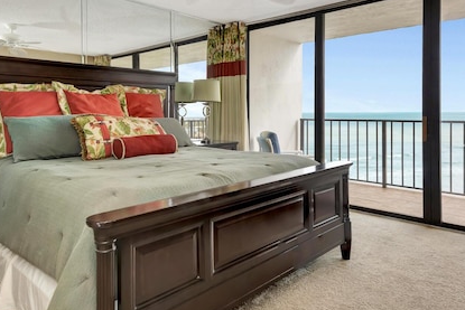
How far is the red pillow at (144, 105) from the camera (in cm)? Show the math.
Edge pixels: (126, 104), (163, 105)
Actual span ≈ 36.8 cm
Apparent span = √((163 − 126)² + (105 − 104)²) = 37 px
Focal length ≈ 360 px
Depth = focal length × actual span / apparent span = 360 × 36.8 / 37 = 358.1 cm
